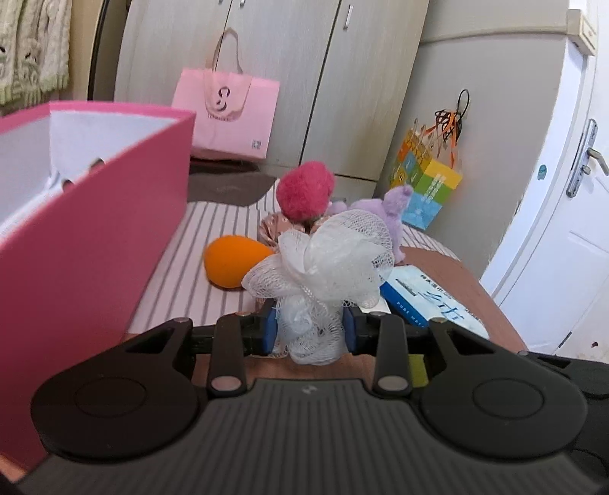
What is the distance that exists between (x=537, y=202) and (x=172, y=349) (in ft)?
2.347

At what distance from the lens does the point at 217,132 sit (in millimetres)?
751

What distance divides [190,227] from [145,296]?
104 millimetres

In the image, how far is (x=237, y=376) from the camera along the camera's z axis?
0.209 feet

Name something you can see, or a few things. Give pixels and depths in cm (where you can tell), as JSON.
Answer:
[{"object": "white mesh bath pouf", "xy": [323, 266]}, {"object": "orange egg sponge", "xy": [232, 261], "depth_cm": 19.5}, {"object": "pink pom-pom", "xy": [304, 196], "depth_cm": 23.9}, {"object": "pink box", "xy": [76, 228], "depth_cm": 8.2}]

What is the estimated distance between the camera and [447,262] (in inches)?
13.89

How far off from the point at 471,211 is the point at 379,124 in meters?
0.537

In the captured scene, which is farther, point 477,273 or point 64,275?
point 477,273

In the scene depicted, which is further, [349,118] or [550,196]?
[349,118]

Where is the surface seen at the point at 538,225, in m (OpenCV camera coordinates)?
(0.564, -0.022, 0.523)

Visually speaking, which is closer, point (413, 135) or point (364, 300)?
point (364, 300)

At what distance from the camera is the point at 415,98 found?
94.6 centimetres

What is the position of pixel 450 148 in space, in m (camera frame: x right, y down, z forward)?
(0.401, -0.241, 0.699)

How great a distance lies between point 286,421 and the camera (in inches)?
1.93

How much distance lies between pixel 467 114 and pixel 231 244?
0.784m

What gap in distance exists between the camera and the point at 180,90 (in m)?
0.706

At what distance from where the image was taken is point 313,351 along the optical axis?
0.430 ft

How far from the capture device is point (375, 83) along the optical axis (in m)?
0.917
